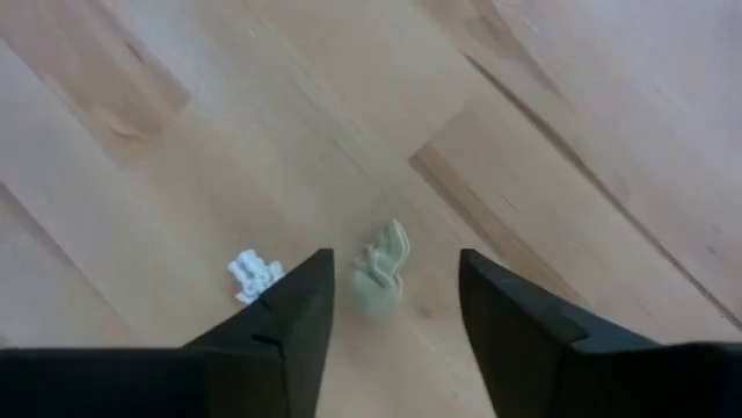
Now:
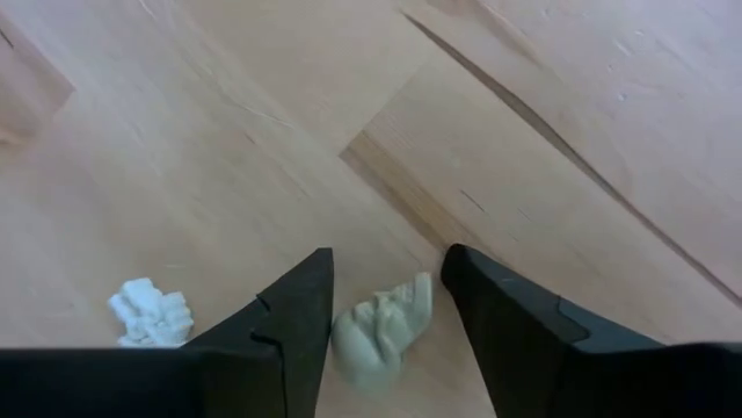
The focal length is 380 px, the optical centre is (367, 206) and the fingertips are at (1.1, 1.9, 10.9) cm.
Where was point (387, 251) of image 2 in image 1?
[440, 233]
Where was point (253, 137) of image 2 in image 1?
[338, 141]
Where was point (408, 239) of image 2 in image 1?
[456, 226]
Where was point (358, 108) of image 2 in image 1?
[423, 125]
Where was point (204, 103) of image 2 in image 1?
[300, 114]
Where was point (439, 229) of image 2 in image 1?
[481, 221]
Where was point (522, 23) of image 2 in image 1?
[554, 68]
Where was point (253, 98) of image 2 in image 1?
[340, 111]
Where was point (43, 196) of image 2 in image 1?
[168, 182]
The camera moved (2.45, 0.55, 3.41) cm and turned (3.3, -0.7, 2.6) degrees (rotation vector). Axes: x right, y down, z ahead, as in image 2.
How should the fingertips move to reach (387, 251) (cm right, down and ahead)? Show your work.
Same point in image 1: (440, 233)
Lens distortion: small
Corrected for the turn = (440, 233) rotated by (-3.3, 0.7, -2.6) degrees = (447, 252)
Shift in x = 447 - 387 = 60 px
Pixels from centre = 447 - 367 = 80 px
Depth = (focal length * move right - pixels from centre * move ahead) / shift = (380 * 2.45 - 80 * 3.41) / 60 = (931 - 272.8) / 60 = 658.2 / 60 = 11.0 cm
Right of the camera = (x - centre x) * depth / focal length = (387 - 367) * 11.0 / 380 = 0.6 cm
Down from the camera = (y - centre y) * depth / focal length = (251 - 206) * 11.0 / 380 = 1.3 cm
From the fingertips = (right, down, depth) - fingertips = (0.6, 1.3, 11.0) - (1.1, 1.9, 10.9) = (-0.5, -0.6, 0.1) cm
Between the fingers? yes
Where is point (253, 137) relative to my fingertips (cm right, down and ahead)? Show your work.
Same point in image 1: (338, 141)
Lens distortion: small
Corrected for the turn = (338, 141) rotated by (-3.3, 0.7, -2.6) degrees = (340, 165)
Shift in x = 340 - 253 = 87 px
Pixels from centre = 340 - 367 = -27 px
Depth = (focal length * move right - pixels from centre * move ahead) / shift = (380 * 2.45 - (-27) * 3.41) / 87 = (931 - (-92.07)) / 87 = 1023.07 / 87 = 11.8 cm
Right of the camera = (x - centre x) * depth / focal length = (253 - 367) * 11.8 / 380 = -3.5 cm
Down from the camera = (y - centre y) * depth / focal length = (137 - 206) * 11.8 / 380 = -2.1 cm
From the fingertips = (right, down, depth) - fingertips = (-3.5, -2.1, 11.8) - (1.1, 1.9, 10.9) = (-4.6, -4.0, 0.9) cm
Between the fingers? no
